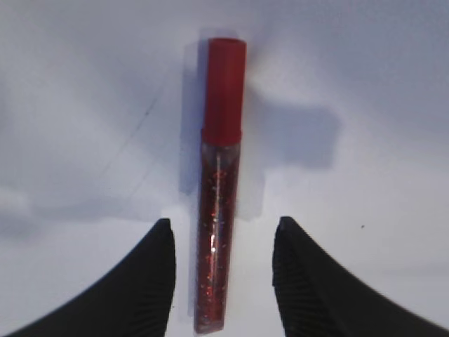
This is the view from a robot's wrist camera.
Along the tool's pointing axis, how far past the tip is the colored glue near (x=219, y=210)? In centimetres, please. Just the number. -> 0.9
